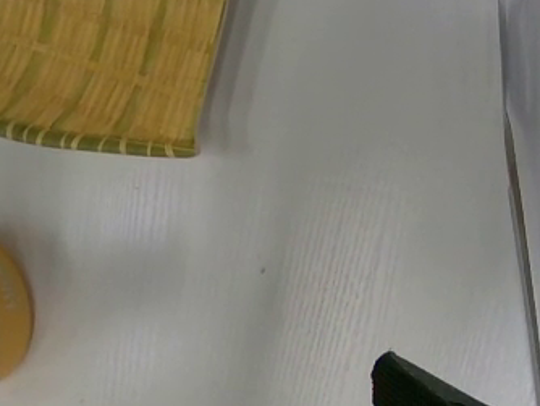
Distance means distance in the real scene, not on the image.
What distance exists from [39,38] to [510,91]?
0.272 m

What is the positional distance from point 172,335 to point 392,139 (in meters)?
0.169

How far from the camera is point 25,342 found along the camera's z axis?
40.5cm

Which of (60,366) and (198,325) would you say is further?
(60,366)

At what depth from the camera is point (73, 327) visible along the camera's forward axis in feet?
1.325

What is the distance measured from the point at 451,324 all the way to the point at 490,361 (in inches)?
0.98

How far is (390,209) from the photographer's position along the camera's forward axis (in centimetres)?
32.9

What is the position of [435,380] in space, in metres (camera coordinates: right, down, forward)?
(0.033, 0.035, 0.127)

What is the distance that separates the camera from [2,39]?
0.402 m

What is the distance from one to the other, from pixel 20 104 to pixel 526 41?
0.917 feet

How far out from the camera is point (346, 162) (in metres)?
0.336

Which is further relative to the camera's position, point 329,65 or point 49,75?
point 49,75

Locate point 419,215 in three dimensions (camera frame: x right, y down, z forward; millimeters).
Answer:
(73, 7, 324)

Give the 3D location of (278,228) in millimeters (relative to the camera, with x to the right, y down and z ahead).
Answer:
(4, 15, 350)

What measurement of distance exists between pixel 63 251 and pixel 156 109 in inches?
4.90

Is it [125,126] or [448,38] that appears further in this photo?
[125,126]

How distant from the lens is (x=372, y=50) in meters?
0.331

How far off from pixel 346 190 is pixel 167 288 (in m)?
0.123

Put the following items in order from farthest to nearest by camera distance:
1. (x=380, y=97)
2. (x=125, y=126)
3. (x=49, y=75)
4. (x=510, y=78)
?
1. (x=49, y=75)
2. (x=125, y=126)
3. (x=380, y=97)
4. (x=510, y=78)

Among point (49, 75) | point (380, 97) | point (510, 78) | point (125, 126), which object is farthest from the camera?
point (49, 75)

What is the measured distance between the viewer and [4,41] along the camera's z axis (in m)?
0.402

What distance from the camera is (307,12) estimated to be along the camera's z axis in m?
0.342

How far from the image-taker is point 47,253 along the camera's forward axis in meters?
0.410
